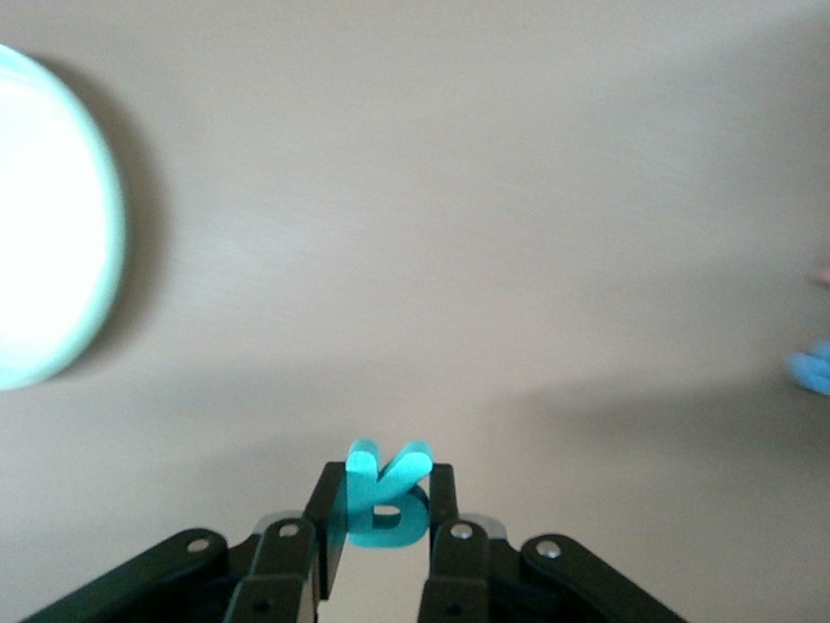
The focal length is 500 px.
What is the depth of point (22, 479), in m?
0.33
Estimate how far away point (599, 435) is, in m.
0.27
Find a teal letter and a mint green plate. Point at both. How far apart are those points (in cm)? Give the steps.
Teal letter: pixel (387, 501), depth ≈ 14.9 cm
Mint green plate: pixel (52, 222), depth ≈ 29.3 cm
Difference across the image ≈ 23.4 cm
Depth difference = 29.3 - 14.9 = 14.4 cm
Distance = √(difference across the image² + depth difference²) = √(23.4² + 14.4²) = 27.5 cm
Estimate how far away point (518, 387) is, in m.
0.27
